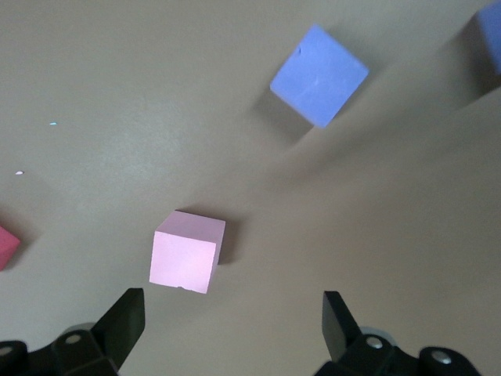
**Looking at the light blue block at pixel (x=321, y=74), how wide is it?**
5.9 cm

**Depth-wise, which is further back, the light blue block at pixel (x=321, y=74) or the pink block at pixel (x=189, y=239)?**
The pink block

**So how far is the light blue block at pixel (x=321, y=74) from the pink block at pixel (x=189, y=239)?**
19.4 cm

